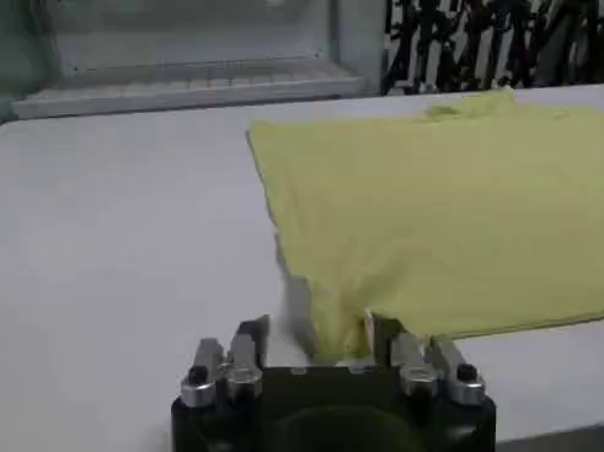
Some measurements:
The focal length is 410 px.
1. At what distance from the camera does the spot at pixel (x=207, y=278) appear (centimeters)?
27.8 cm.
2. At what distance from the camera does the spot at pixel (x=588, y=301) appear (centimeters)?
24.8 cm.
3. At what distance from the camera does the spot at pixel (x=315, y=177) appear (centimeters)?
41.1 cm.
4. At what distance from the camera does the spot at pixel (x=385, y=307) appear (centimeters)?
24.8 cm.
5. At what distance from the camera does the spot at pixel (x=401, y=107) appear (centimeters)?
64.0 cm.
